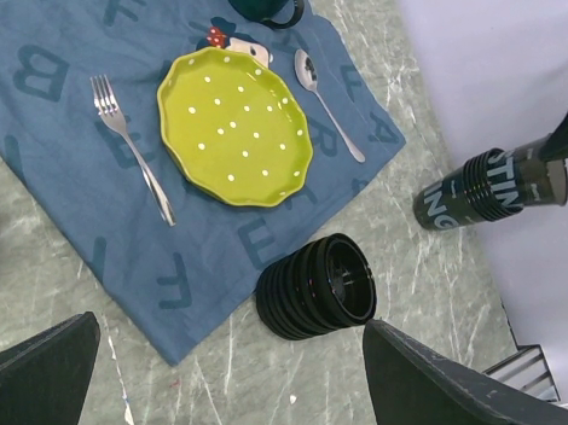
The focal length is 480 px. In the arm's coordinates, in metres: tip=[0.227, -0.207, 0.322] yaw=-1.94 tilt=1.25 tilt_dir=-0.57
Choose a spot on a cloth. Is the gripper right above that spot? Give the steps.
Cloth: pixel (16, 45)
Where the gripper would land: (58, 386)
Offset right in the image ≈ -0.083 m
Offset up in the image ≈ 0.311 m
Image right, in the arm's axes = (cos(yaw), sin(yaw)) = (cos(-1.94), sin(-1.94)) = (-0.361, -0.933)
Image up, in the arm's axes = (-sin(yaw), cos(yaw)) = (0.933, -0.361)
Move = offset right * image right + offset up * image up = -0.083 * (-0.361, -0.933) + 0.311 * (0.933, -0.361) = (0.320, -0.035) m
Goal = tip + move = (0.227, -0.207) + (0.320, -0.035) = (0.547, -0.242) m
Length of the move = sqrt(0.320^2 + (-0.035)^2) = 0.322 m
Lined up (within 0.02 m)? 0.322 >= 0.02, so no
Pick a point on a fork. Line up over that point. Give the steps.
Fork: pixel (105, 102)
Where the gripper would land: (58, 386)
Offset right in the image ≈ 0.006 m
Offset up in the image ≈ 0.282 m
Image right, in the arm's axes = (cos(yaw), sin(yaw)) = (cos(-1.94), sin(-1.94)) = (-0.361, -0.933)
Image up, in the arm's axes = (-sin(yaw), cos(yaw)) = (0.933, -0.361)
Move = offset right * image right + offset up * image up = 0.006 * (-0.361, -0.933) + 0.282 * (0.933, -0.361) = (0.261, -0.107) m
Goal = tip + move = (0.227, -0.207) + (0.261, -0.107) = (0.488, -0.314) m
Length of the move = sqrt(0.261^2 + (-0.107)^2) = 0.282 m
Lined up already (within 0.02 m)? 0.282 >= 0.02, so no
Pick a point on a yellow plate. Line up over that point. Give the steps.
Yellow plate: pixel (233, 126)
Where the gripper would land: (58, 386)
Offset right in the image ≈ 0.150 m
Offset up in the image ≈ 0.302 m
Image right, in the arm's axes = (cos(yaw), sin(yaw)) = (cos(-1.94), sin(-1.94)) = (-0.361, -0.933)
Image up, in the arm's axes = (-sin(yaw), cos(yaw)) = (0.933, -0.361)
Move = offset right * image right + offset up * image up = 0.150 * (-0.361, -0.933) + 0.302 * (0.933, -0.361) = (0.228, -0.249) m
Goal = tip + move = (0.227, -0.207) + (0.228, -0.249) = (0.455, -0.456) m
Length of the move = sqrt(0.228^2 + (-0.249)^2) = 0.338 m
Lined up already (within 0.02 m)? 0.338 >= 0.02, so no
